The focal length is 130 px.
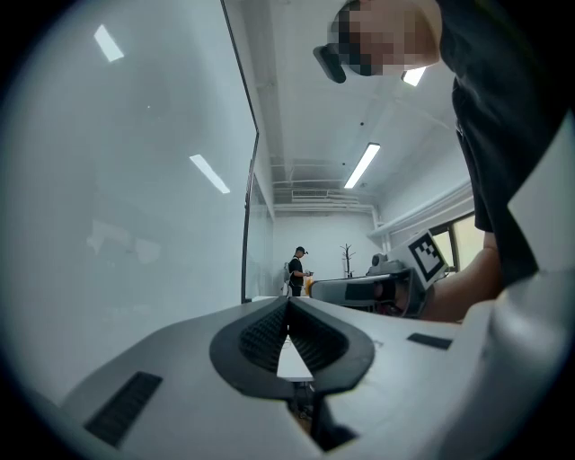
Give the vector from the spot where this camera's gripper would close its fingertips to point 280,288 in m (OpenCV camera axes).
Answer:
(-0.184, 1.466, 3.245)

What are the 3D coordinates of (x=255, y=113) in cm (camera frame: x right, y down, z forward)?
(-45.3, -166.2, 154.1)

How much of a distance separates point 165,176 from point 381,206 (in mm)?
4484

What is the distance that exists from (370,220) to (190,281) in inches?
184.79

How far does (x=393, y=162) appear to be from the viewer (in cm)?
246.1

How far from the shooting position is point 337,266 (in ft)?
11.567

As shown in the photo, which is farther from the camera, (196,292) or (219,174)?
(219,174)

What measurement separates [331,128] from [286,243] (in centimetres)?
290.3

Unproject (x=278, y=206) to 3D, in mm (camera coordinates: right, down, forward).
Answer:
(-259, -667, 3647)

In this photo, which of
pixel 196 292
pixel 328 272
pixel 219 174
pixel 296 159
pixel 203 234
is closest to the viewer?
pixel 196 292

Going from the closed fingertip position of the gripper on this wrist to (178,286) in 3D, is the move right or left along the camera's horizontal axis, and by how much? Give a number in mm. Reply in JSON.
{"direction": "left", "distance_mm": 141}

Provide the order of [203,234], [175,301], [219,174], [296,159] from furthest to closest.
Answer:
[296,159]
[219,174]
[203,234]
[175,301]

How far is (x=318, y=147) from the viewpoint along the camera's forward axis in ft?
8.158

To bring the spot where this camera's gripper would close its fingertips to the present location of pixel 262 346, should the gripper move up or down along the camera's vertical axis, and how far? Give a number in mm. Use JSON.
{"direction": "down", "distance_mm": 23}

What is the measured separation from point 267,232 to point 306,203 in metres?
1.447

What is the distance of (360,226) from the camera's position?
3.859m

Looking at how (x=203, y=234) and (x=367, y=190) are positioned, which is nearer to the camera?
(x=203, y=234)

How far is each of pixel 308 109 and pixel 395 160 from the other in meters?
2.267

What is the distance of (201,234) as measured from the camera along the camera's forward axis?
18.6 centimetres

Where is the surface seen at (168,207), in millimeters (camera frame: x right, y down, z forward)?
(-135, -26, 124)

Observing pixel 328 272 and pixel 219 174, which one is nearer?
pixel 219 174

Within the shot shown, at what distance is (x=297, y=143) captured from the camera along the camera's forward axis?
2380mm

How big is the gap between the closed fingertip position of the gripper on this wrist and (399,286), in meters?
0.137

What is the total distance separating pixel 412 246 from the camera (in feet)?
0.446

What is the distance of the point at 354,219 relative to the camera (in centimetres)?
394.2

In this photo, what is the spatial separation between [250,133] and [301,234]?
3.512 metres

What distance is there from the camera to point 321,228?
3.877 metres
